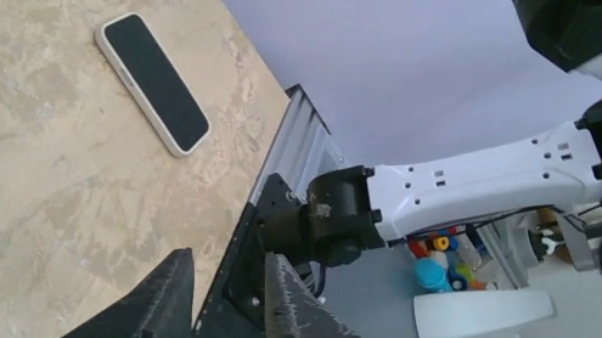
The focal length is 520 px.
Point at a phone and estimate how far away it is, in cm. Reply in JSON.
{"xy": [124, 37], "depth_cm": 51.9}
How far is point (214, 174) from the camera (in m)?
0.582
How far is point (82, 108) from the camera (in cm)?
45.8
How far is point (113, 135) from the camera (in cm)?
47.8
